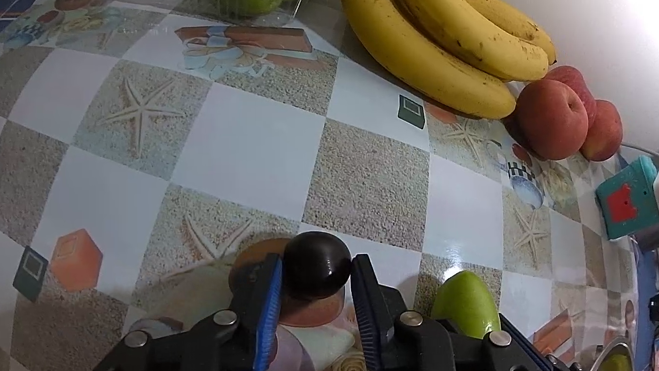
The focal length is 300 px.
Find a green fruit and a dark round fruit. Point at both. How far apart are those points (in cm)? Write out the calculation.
Green fruit: at (464, 300), depth ≈ 11.4 cm
Dark round fruit: at (318, 262), depth ≈ 11.2 cm
Offset across the image ≈ 6.9 cm
Depth offset = 11.4 - 11.2 = 0.2 cm
Total distance = √(offset across the image² + depth offset²) = √(6.9² + 0.2²) = 6.9 cm
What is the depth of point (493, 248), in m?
0.16
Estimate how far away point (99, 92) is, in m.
0.14
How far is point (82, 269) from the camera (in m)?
0.10
